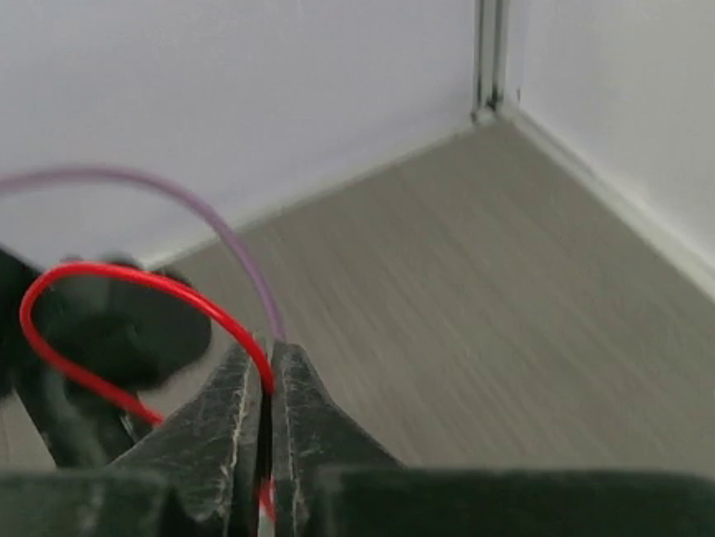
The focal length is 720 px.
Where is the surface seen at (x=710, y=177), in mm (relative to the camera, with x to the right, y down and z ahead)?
(325, -84, 699)

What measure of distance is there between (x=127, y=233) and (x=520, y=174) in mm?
477

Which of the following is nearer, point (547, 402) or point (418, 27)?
point (547, 402)

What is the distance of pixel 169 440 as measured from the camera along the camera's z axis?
89 millimetres

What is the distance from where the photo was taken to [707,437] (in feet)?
2.041

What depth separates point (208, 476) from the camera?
7.7 centimetres

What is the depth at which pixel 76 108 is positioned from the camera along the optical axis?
72.7 cm

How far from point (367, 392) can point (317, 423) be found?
0.592 meters

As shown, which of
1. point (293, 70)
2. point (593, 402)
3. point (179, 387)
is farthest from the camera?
point (293, 70)

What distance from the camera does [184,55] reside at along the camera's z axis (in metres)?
0.746

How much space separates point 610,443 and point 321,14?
52.5cm

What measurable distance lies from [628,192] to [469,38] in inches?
10.85

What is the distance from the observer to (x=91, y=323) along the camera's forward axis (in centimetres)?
33.1

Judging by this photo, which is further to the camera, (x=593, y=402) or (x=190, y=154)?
(x=190, y=154)

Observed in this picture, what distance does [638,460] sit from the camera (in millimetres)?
614

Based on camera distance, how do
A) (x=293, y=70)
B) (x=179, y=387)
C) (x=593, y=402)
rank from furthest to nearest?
(x=293, y=70)
(x=179, y=387)
(x=593, y=402)

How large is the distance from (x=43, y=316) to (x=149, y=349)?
6.2 centimetres

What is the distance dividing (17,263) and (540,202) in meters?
0.599

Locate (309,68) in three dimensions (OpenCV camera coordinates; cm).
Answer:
(-5.8, -23.2, 83.1)

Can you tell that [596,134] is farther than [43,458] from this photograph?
Yes

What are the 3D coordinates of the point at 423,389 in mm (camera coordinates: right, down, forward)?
(59, 113, 677)

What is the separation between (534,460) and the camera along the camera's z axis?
62.3 cm

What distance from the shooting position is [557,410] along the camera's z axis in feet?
2.133
